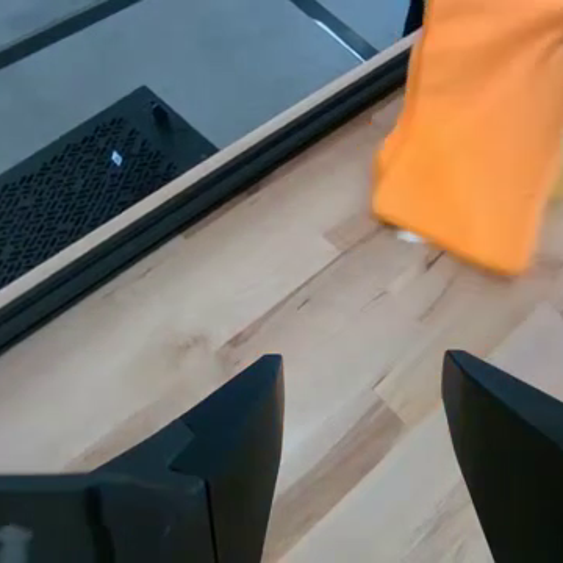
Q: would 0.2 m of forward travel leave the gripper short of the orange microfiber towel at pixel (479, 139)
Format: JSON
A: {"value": true}
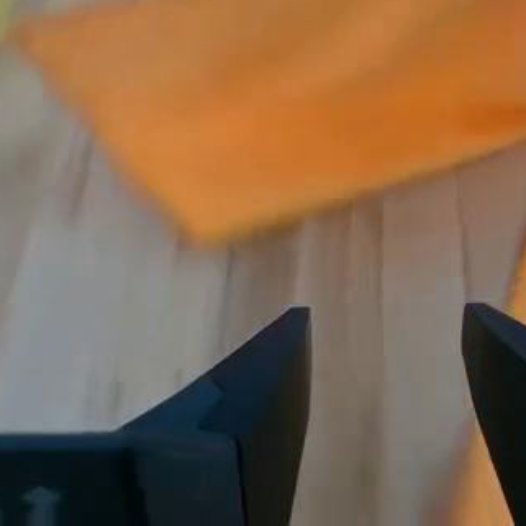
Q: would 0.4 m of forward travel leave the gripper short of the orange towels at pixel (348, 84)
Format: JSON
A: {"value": false}
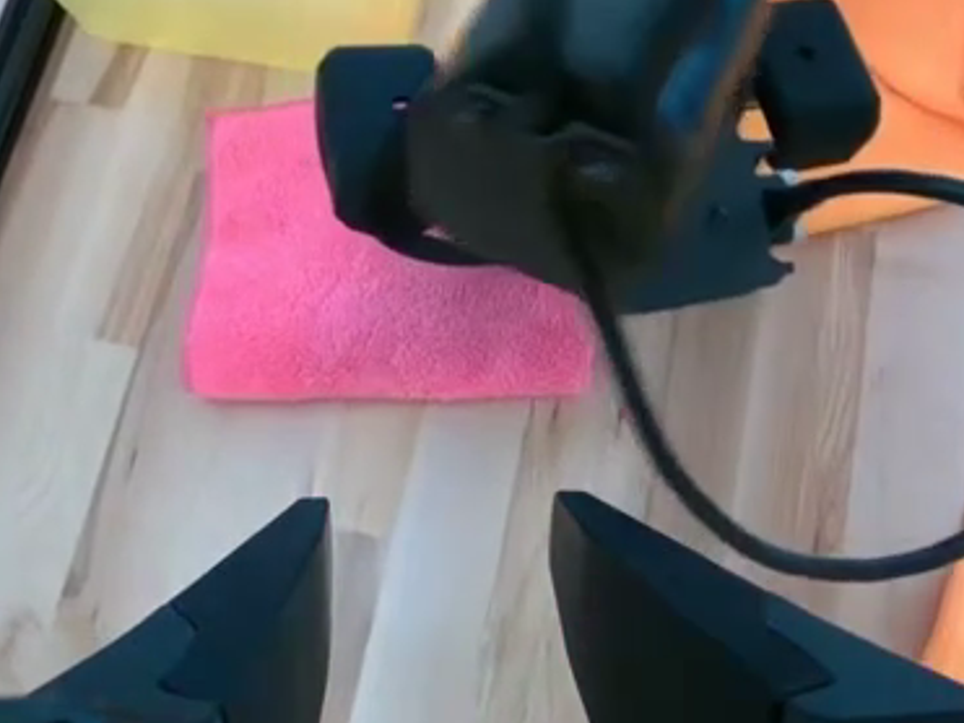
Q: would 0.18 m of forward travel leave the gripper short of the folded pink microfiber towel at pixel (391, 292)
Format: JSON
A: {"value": true}
